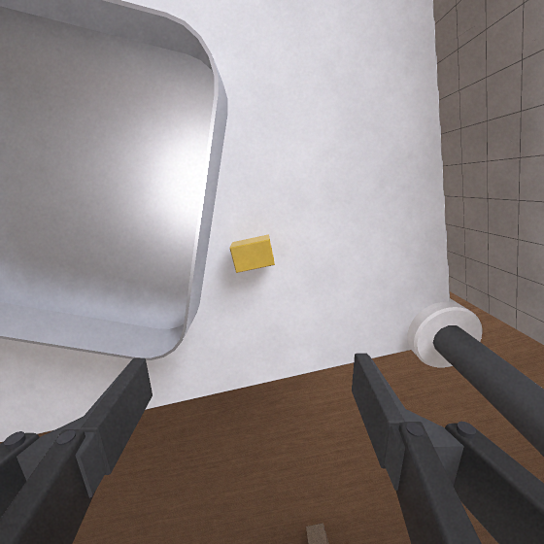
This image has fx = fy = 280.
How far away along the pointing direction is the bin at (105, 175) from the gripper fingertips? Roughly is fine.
Approx. 225 millimetres
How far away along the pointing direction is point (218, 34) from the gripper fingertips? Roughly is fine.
Approx. 234 millimetres
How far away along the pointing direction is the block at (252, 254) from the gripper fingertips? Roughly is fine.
Approx. 196 millimetres
